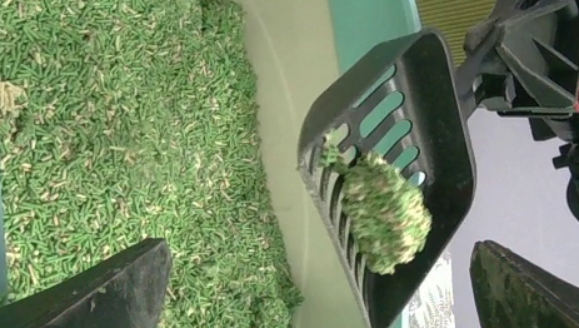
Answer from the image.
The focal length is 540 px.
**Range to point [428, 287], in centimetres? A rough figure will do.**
It's about 74 centimetres away.

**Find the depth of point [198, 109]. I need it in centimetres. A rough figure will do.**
Around 36 centimetres.

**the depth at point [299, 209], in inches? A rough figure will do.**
16 inches from the camera.

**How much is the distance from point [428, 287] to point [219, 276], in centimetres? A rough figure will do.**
They're about 47 centimetres apart.

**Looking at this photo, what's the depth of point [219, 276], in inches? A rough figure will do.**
Close to 14 inches.

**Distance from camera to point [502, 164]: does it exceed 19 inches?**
Yes.

